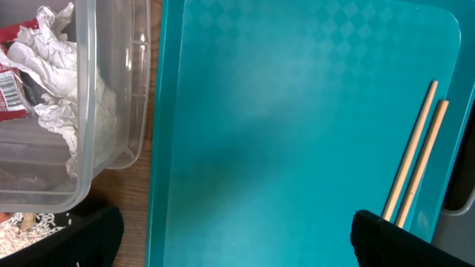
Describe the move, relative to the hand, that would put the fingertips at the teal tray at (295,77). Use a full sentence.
For the tool tip to get to the teal tray, move it 5.6 cm right, 1.9 cm up and 16.2 cm forward.

